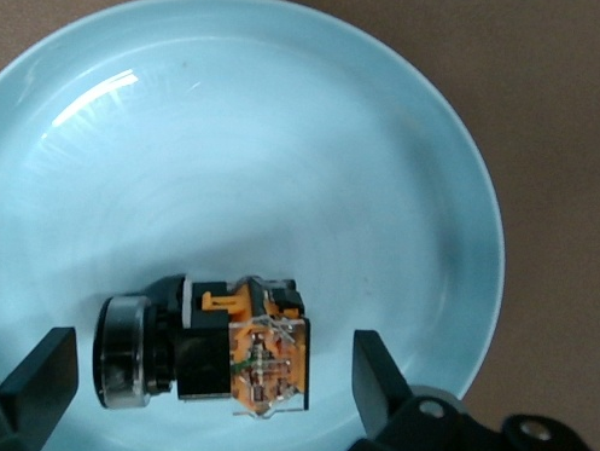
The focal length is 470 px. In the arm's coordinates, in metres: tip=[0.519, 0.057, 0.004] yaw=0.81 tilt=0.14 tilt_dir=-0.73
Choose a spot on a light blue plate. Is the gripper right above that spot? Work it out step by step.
Light blue plate: at (216, 125)
Spot straight below the gripper: (214, 355)
Gap right in the image ≈ 0.003 m
Gap up in the image ≈ 0.080 m
Image right, in the arm's axes = (cos(yaw), sin(yaw)) = (cos(0.81), sin(0.81)) = (0.689, 0.724)
Image up, in the arm's axes = (-sin(yaw), cos(yaw)) = (-0.724, 0.689)
Move = gap right × image right + gap up × image up = 0.003 × (0.689, 0.724) + 0.080 × (-0.724, 0.689) = (-0.056, 0.057) m
Goal = tip + move = (0.519, 0.057) + (-0.056, 0.057) = (0.463, 0.114) m
Length of the move = √((-0.056)² + 0.057²) = 0.080 m
Lined up (within 0.02 m)? 0.080 ≥ 0.02, so no
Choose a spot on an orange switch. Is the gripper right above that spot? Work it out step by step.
Orange switch: at (216, 352)
Spot straight below the gripper: (214, 355)
Gap right in the image ≈ 0.002 m
Gap up in the image ≈ 0.014 m
Image right, in the arm's axes = (cos(yaw), sin(yaw)) = (cos(0.81), sin(0.81)) = (0.689, 0.724)
Image up, in the arm's axes = (-sin(yaw), cos(yaw)) = (-0.724, 0.689)
Move = gap right × image right + gap up × image up = 0.002 × (0.689, 0.724) + 0.014 × (-0.724, 0.689) = (-0.009, 0.011) m
Goal = tip + move = (0.519, 0.057) + (-0.009, 0.011) = (0.510, 0.068) m
Length of the move = √((-0.009)² + 0.011²) = 0.014 m
Lined up (within 0.02 m)? 0.014 < 0.02, so yes
